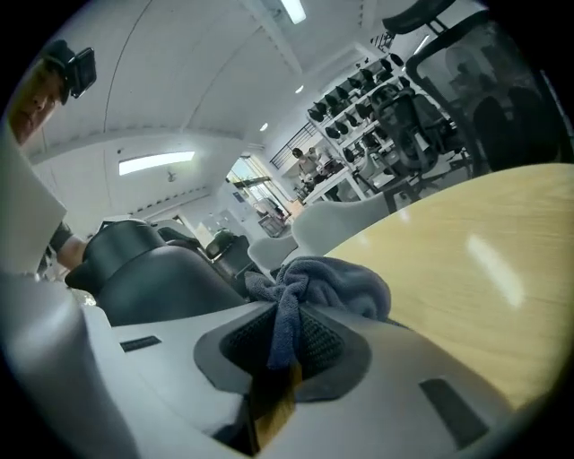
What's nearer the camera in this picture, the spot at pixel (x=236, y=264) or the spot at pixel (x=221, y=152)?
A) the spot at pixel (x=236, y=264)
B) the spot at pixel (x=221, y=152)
A

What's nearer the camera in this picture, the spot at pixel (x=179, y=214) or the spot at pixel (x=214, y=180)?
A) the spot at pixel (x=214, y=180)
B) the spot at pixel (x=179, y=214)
B

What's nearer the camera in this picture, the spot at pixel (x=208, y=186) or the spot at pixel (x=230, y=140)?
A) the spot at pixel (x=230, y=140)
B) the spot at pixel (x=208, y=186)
A

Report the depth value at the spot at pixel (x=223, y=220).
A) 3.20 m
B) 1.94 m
A

